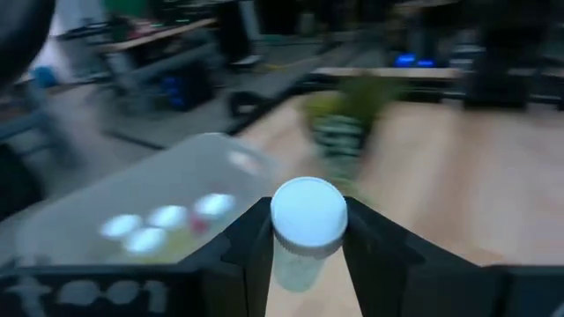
gripper cam: up or down to line up with the basket seen at (133, 221)?
=> down
For alignment with the basket seen at (133, 221), is a rightward move of the end effector required? True or false?
=> false
what sideways move puts the gripper in line with the bottle seen at (307, 211)?
=> left by 0.2 centimeters
